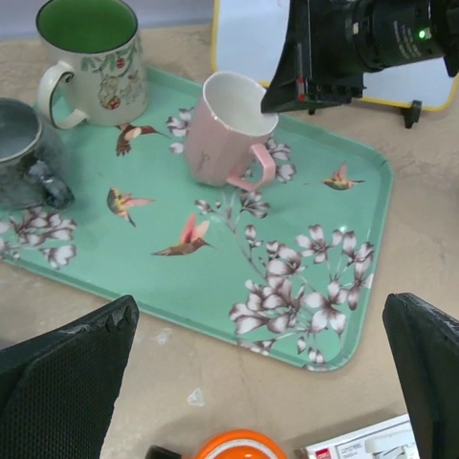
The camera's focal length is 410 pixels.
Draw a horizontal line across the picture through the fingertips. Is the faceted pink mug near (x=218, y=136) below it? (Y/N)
N.
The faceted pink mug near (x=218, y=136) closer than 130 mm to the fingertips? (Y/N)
N
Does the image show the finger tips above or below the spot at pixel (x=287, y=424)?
The finger tips appear above the spot at pixel (x=287, y=424) in the image.
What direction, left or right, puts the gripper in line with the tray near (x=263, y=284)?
Looks like left.
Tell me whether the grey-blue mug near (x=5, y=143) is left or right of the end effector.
It's left for the grey-blue mug near (x=5, y=143).
